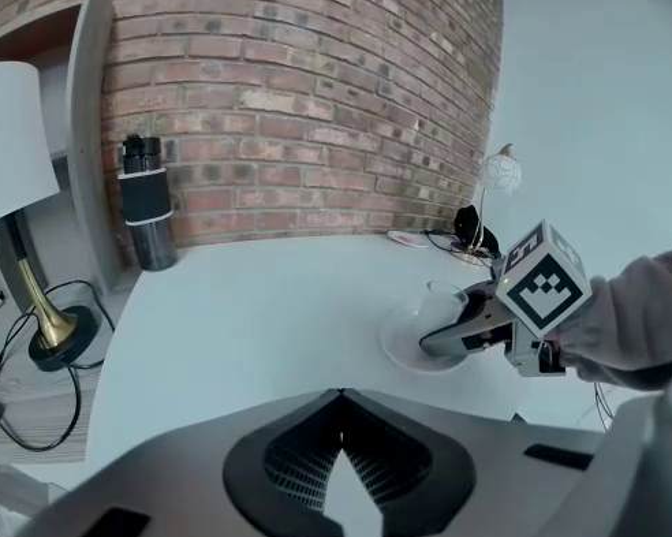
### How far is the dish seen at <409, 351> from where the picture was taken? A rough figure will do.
about 241 mm

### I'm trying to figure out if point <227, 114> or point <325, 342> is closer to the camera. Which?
point <325, 342>

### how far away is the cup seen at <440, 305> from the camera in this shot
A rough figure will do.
about 226 mm

